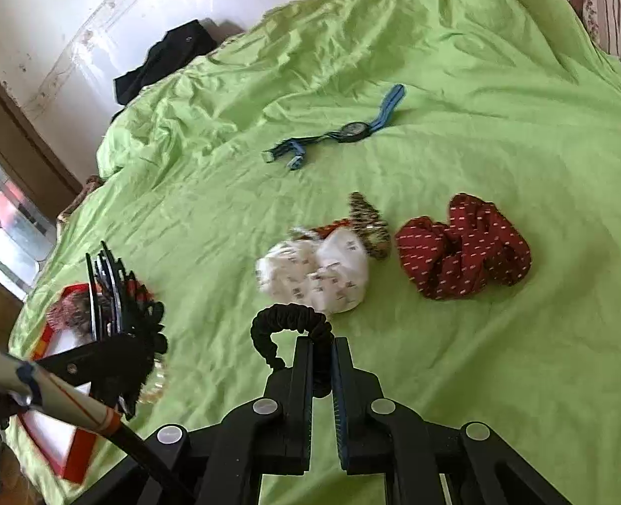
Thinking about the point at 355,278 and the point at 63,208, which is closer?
the point at 355,278

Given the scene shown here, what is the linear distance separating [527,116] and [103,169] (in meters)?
0.973

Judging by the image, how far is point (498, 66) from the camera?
0.897ft

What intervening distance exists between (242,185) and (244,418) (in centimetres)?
37.3

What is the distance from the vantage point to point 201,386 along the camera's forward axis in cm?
23.6

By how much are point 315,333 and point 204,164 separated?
502mm

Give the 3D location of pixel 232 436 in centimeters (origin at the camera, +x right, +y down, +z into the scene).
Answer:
(-2.0, 4.5, 6.5)

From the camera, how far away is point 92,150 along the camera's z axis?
3.414 feet

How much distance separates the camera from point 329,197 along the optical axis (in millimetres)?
325

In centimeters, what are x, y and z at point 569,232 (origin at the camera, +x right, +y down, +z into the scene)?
(19.4, -1.8, 17.0)

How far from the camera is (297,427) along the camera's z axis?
0.071 m

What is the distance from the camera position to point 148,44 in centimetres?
69.6

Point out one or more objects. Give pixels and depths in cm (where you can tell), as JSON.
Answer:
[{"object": "blue-strapped watch", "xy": [347, 133], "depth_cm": 39.5}, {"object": "red dotted scrunchie", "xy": [462, 245], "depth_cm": 18.2}, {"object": "leopard hair band", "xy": [367, 220]}, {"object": "black hair tie", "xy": [287, 325]}, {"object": "white cherry-print scrunchie", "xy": [322, 270], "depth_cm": 21.9}]

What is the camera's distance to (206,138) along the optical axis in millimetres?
557

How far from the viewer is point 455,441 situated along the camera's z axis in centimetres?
6.3

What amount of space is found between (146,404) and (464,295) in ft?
0.957

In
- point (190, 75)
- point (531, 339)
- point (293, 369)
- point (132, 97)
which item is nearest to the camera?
point (293, 369)

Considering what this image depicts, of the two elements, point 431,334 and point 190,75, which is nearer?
point 431,334
